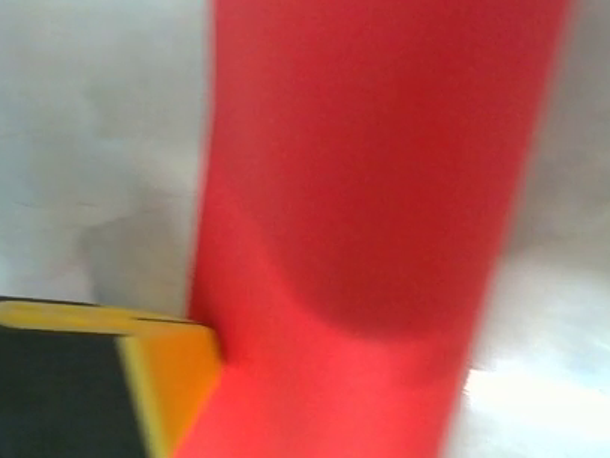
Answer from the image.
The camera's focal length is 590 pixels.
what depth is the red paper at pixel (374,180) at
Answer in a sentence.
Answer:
It's about 0.140 metres away.
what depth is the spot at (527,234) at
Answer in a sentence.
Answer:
It's about 0.129 metres away.
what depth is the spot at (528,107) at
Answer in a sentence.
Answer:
It's about 0.123 metres away.
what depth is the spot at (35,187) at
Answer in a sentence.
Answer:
It's about 0.188 metres away.
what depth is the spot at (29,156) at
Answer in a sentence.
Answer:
It's about 0.186 metres away.
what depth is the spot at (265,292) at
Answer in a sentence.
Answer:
It's about 0.160 metres away.
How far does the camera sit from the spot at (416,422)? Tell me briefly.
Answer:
About 0.150 metres from the camera.
